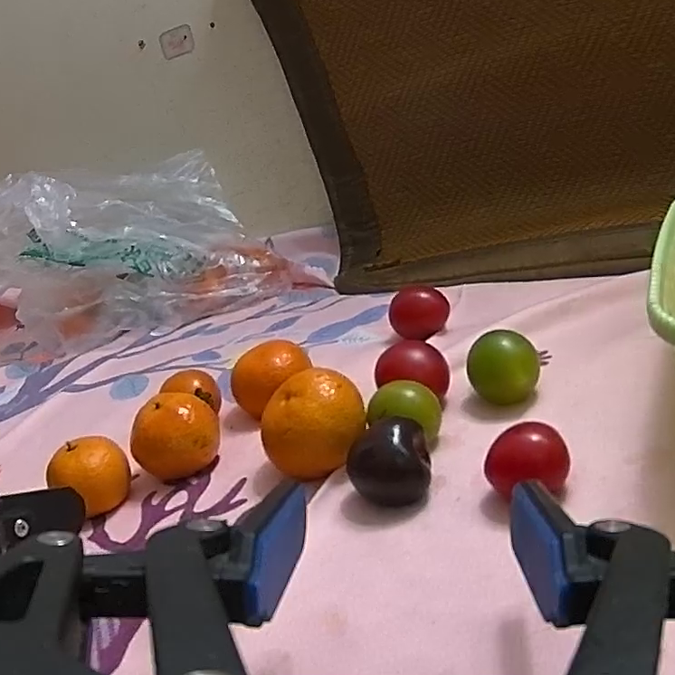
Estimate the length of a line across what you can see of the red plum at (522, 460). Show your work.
Actual size: about 2.7 cm
Endpoints: (483, 467), (569, 453)
Apparent size = sqrt((569 - 483)^2 + (467 - 453)^2) = 87 px
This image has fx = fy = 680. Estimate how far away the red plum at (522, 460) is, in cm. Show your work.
Depth = focal length * actual size / apparent size = 680 * 2.7 / 87 = 21.1 cm
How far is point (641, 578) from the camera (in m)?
0.08
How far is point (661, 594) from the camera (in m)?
0.07
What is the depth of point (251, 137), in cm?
53.0
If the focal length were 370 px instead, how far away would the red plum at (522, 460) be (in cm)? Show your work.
Depth = focal length * actual size / apparent size = 370 * 2.7 / 87 = 11.5 cm
